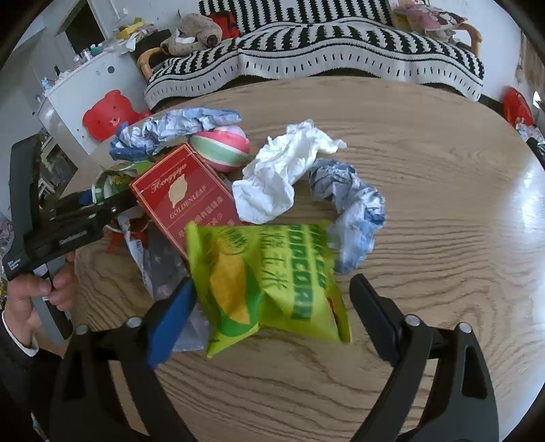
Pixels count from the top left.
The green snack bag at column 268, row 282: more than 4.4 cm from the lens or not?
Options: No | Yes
Yes
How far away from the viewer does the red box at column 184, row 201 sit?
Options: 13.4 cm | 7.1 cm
13.4 cm
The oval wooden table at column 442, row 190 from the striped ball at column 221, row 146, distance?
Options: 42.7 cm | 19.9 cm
19.9 cm
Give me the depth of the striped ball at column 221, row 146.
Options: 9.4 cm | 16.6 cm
16.6 cm
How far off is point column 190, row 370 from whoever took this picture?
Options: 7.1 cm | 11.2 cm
11.2 cm
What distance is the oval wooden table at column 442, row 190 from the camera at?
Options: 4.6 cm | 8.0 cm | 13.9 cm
13.9 cm
